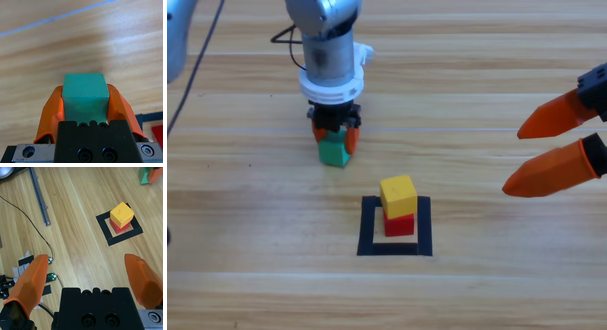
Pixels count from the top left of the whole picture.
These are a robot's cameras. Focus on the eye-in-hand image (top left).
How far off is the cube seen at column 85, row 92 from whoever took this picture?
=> Roughly 118 mm.
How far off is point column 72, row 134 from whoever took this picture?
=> Roughly 72 mm.
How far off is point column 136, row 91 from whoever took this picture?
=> Roughly 173 mm.
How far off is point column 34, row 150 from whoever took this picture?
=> Roughly 75 mm.
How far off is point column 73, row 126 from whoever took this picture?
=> Roughly 77 mm.
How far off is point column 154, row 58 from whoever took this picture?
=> Roughly 147 mm.
